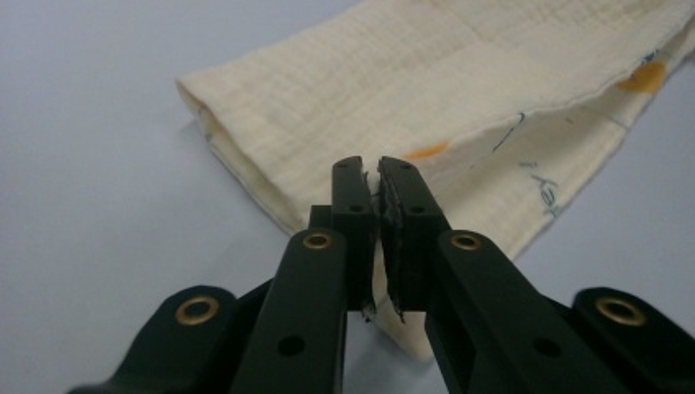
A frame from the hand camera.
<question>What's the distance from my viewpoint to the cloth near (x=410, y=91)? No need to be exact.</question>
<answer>I'd estimate 17 centimetres.</answer>
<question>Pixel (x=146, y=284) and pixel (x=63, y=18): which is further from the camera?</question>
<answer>Pixel (x=63, y=18) is deeper.</answer>
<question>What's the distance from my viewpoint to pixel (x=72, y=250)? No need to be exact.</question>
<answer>It's roughly 12 centimetres from the lens.</answer>
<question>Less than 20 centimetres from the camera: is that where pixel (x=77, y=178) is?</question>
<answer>yes</answer>
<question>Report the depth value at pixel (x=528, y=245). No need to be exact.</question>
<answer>About 13 centimetres from the camera.</answer>
